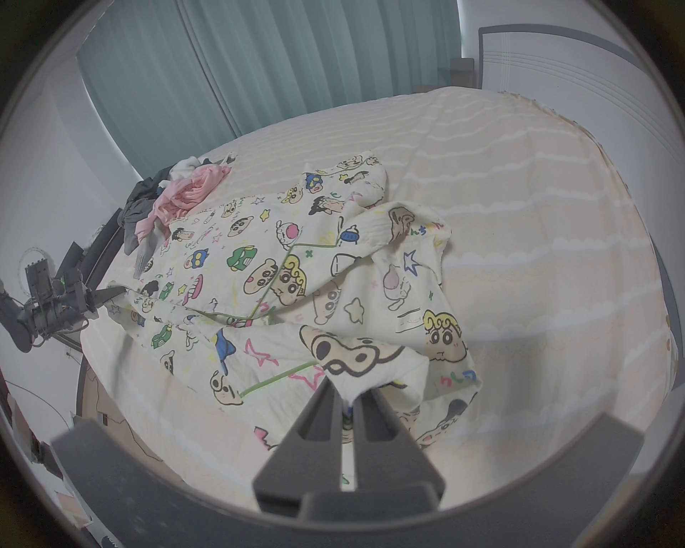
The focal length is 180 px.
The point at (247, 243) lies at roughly 26.4 cm from the camera.
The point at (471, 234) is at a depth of 18.6 cm.
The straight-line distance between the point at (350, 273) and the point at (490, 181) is 25.1 cm.
